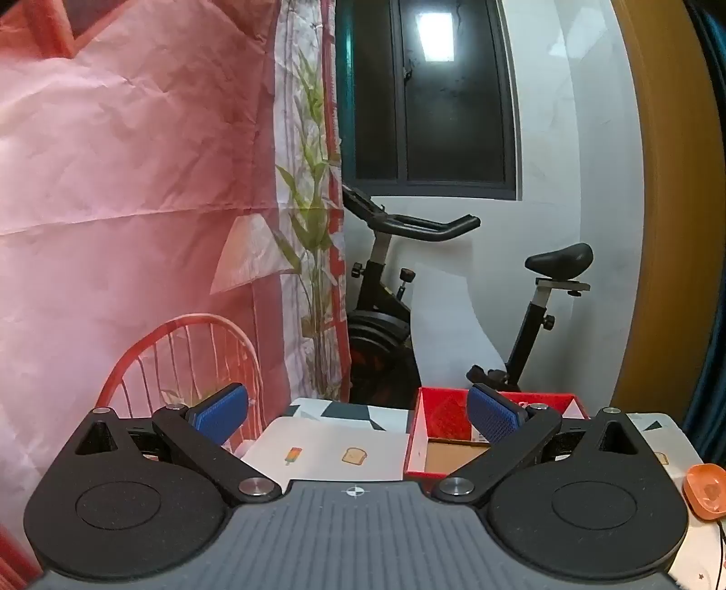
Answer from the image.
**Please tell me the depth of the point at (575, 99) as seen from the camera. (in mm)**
Its depth is about 1008 mm.

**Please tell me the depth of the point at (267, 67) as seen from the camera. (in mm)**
Its depth is about 545 mm.

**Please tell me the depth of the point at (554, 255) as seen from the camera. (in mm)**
Its depth is about 969 mm.

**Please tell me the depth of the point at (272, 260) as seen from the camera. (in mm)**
Its depth is about 668 mm.

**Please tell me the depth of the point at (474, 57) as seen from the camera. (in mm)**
Its depth is about 1223 mm.

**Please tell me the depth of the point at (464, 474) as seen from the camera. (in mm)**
Its depth is about 63 mm.

